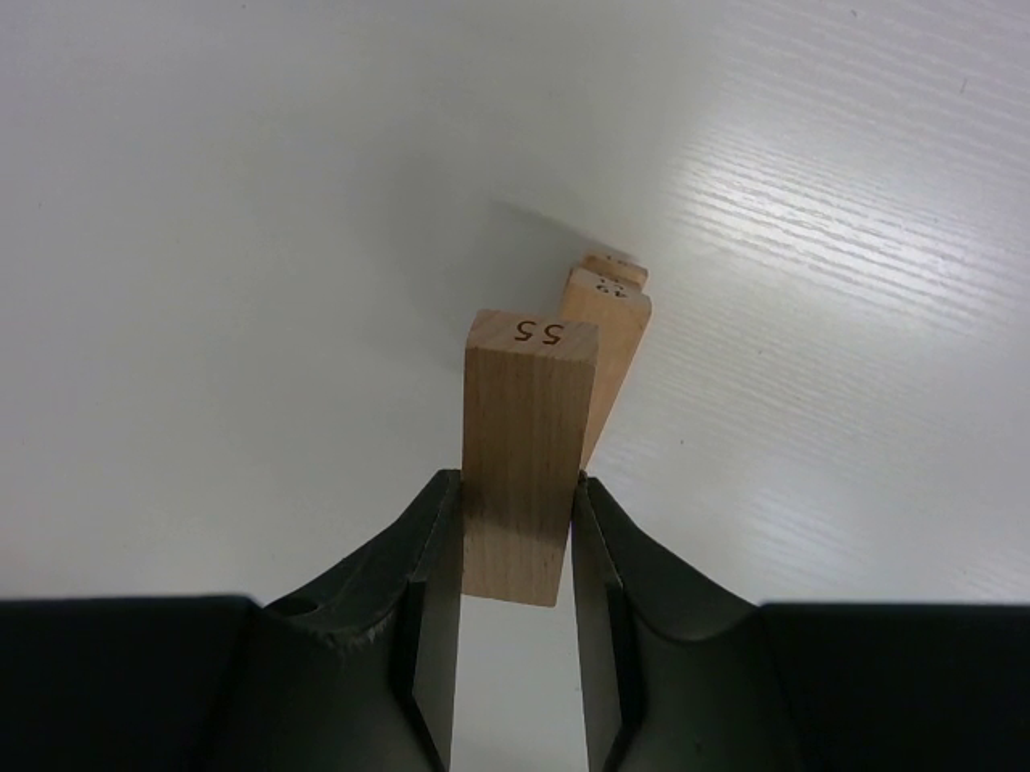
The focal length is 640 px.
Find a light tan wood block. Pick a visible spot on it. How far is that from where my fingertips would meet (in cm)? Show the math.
Where the fingertips would meet: pixel (514, 486), depth ≈ 14.9 cm
Light tan wood block: pixel (617, 266), depth ≈ 23.0 cm
Forward = object depth − fingertip depth = 23.0 − 14.9 = 8.1 cm
Right of the fingertips ≈ 3.6 cm
Down from the fingertips ≈ -6.8 cm
Distance = √(forward² + right² + down²) = √(8.1² + 3.6² + (-6.8)²) = 11.2 cm
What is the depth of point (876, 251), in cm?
23.8
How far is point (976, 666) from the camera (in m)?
0.03
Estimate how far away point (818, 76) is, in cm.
22.1
